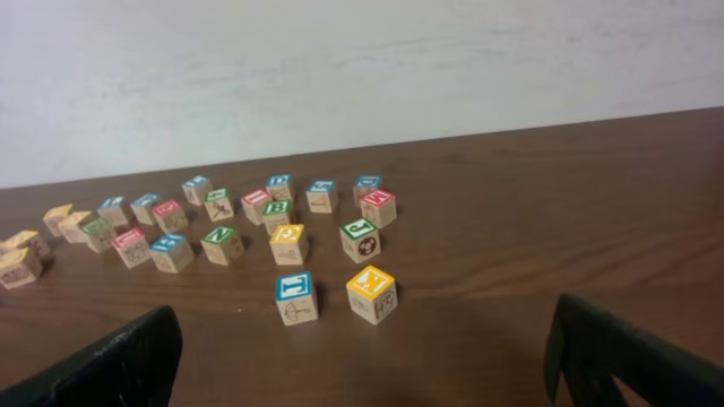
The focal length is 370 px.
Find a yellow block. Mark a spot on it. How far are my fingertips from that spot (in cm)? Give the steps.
Where the fingertips would meet: at (357, 336), depth ≈ 9.5 cm
Yellow block: at (373, 280), depth ≈ 30.3 cm
Forward = object depth - fingertip depth = 30.3 - 9.5 = 20.8 cm
Right of the fingertips ≈ 1.3 cm
Down from the fingertips ≈ 3.1 cm
Total distance = √(forward² + right² + down²) = √(20.8² + 1.3² + 3.1²) = 21.1 cm
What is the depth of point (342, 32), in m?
0.530
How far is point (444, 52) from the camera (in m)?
0.541
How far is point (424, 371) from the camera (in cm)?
26.2
